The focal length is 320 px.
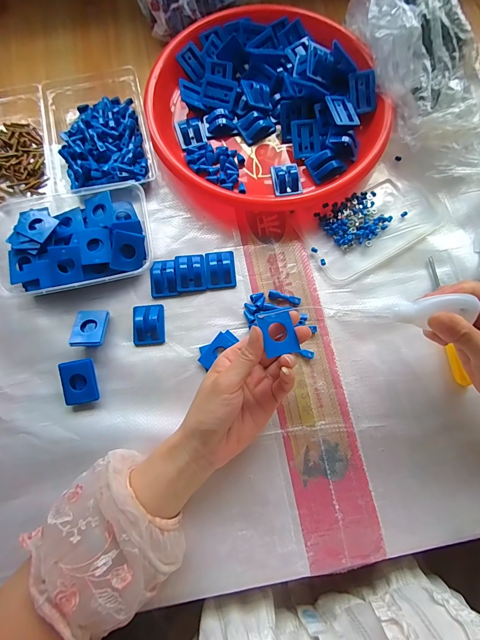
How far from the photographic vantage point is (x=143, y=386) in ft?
1.125

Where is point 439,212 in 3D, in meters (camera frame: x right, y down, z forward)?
(0.241, -0.130, 0.392)

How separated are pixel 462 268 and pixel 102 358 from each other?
1.385ft

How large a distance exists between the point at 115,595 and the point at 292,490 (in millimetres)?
170

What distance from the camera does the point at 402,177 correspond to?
0.418 m

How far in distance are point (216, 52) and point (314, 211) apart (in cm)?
25.1

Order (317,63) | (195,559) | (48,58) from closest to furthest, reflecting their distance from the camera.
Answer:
(195,559) < (317,63) < (48,58)

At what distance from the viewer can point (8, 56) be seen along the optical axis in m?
0.462

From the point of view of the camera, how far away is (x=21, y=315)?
35.9 centimetres

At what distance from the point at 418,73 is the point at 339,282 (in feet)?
0.878

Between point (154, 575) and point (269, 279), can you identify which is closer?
point (154, 575)

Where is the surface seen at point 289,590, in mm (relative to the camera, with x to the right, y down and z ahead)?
(56, 307, 367)

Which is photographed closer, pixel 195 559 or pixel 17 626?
pixel 17 626

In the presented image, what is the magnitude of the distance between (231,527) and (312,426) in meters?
0.125

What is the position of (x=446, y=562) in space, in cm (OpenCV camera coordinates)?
(69.5, 81.7, 108.8)

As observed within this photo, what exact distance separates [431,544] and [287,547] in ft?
0.447

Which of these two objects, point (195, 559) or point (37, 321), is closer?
point (195, 559)

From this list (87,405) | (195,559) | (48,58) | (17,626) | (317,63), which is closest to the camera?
(17,626)

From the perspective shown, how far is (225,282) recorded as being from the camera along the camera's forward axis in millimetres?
371

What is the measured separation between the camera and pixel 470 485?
323 mm

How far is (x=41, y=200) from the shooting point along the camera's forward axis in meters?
0.404

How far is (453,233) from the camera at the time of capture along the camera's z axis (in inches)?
15.33

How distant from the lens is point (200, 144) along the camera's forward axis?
414 mm
